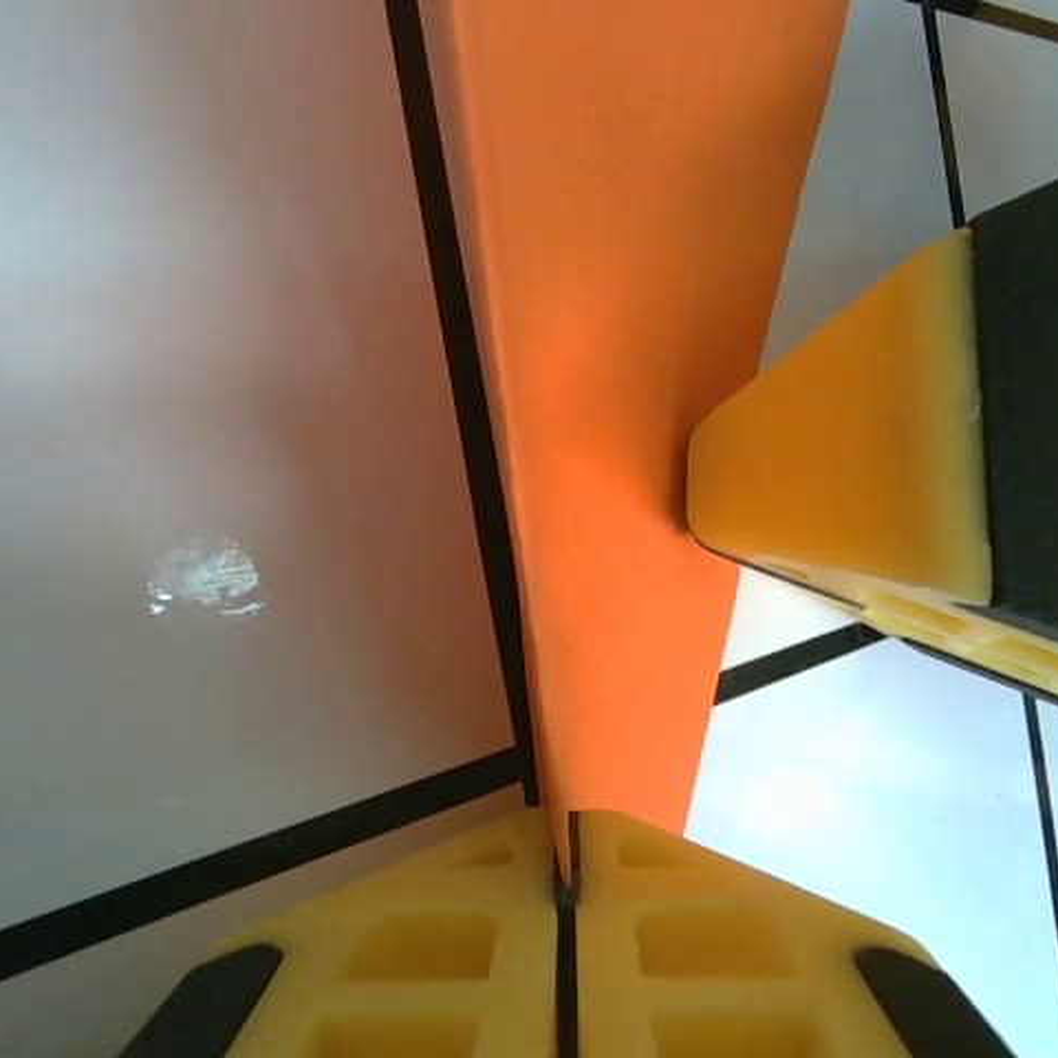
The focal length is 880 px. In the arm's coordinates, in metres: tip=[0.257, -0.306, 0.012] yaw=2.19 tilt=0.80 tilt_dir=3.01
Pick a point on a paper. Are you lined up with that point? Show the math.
Paper: pixel (627, 331)
Where the gripper would land, going straight down: (542, 841)
Offset right in the picture ≈ 0.011 m
Offset up in the picture ≈ 0.060 m
Picture right, in the arm's axes = (cos(yaw), sin(yaw)) = (cos(2.19), sin(2.19)) = (-0.580, 0.814)
Picture up, in the arm's axes = (-sin(yaw), cos(yaw)) = (-0.814, -0.580)
Move = offset right · picture right + offset up · picture up = 0.011 · (-0.580, 0.814) + 0.060 · (-0.814, -0.580) = (-0.055, -0.026) m
Goal = tip + move = (0.257, -0.306) + (-0.055, -0.026) = (0.202, -0.332) m
Length of the move = √((-0.055)² + (-0.026)²) = 0.061 m
Lined up (within 0.02 m)? 0.061 ≥ 0.02, so no
